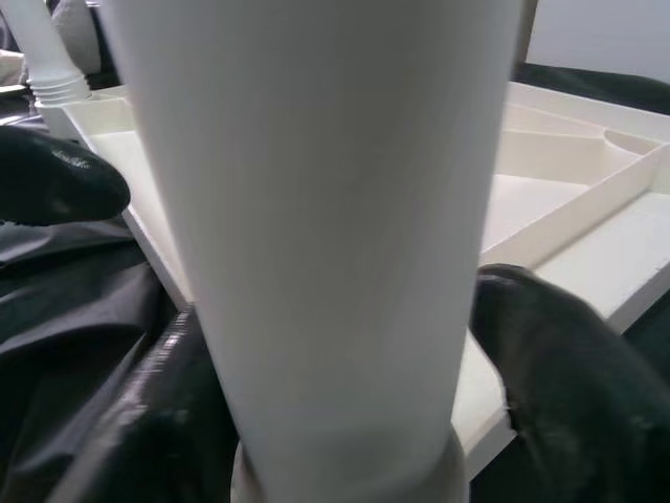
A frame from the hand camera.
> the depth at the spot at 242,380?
5.9 cm
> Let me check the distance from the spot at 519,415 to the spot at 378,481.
2.6 cm
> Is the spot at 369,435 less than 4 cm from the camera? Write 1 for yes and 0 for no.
0
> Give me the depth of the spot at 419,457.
6.6 cm
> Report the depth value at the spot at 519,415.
7.1 cm
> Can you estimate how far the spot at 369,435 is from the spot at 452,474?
2.3 cm
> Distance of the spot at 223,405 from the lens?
6.1 cm
